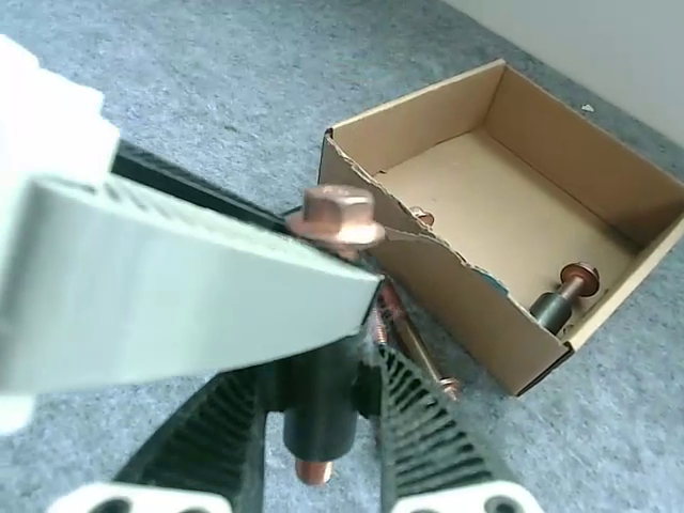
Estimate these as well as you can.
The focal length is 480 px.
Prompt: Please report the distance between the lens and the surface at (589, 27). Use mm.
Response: 406 mm.

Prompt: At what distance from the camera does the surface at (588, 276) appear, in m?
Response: 0.256 m.

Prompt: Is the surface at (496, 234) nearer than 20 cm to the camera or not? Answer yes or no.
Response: No.

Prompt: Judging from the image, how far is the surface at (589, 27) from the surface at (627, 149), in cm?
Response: 18.3 cm.

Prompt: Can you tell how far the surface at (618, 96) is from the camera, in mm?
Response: 415 mm.

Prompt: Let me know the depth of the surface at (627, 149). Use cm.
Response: 28.3 cm.

